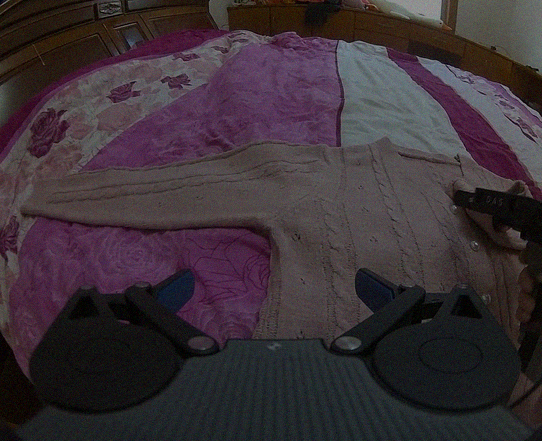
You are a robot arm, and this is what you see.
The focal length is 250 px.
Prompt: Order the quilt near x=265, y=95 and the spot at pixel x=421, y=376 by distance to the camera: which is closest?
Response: The nearer to the camera, of the quilt near x=265, y=95 and the spot at pixel x=421, y=376, is the spot at pixel x=421, y=376.

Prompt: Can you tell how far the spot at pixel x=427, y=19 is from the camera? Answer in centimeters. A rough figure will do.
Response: The z-distance from the camera to the spot at pixel x=427, y=19 is 157 cm.

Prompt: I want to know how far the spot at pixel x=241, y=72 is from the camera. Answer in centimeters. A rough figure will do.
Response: The depth of the spot at pixel x=241, y=72 is 60 cm.

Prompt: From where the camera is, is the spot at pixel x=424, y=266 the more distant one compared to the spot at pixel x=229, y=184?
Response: No.

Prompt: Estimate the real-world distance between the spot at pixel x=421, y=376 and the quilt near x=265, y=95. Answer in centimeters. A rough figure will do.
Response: The actual distance between the spot at pixel x=421, y=376 and the quilt near x=265, y=95 is close to 57 cm.

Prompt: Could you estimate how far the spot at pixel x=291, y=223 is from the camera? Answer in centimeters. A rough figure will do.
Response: The range from the camera to the spot at pixel x=291, y=223 is 25 cm.

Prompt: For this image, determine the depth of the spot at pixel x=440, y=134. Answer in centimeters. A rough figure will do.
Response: The z-distance from the camera to the spot at pixel x=440, y=134 is 45 cm.

